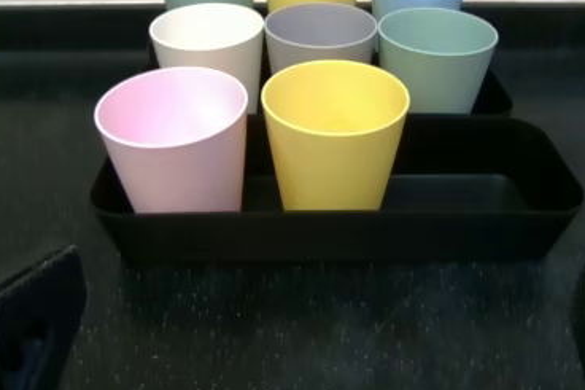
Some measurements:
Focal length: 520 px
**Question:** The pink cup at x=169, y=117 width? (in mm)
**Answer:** 65 mm

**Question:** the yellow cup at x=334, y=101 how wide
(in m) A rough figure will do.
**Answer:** 0.06 m

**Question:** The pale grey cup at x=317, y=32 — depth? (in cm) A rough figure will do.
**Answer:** 37 cm

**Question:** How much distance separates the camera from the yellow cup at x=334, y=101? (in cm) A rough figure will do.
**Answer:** 30 cm

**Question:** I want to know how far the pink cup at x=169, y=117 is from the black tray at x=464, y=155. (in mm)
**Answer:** 186 mm

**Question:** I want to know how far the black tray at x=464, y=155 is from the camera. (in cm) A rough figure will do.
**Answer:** 33 cm

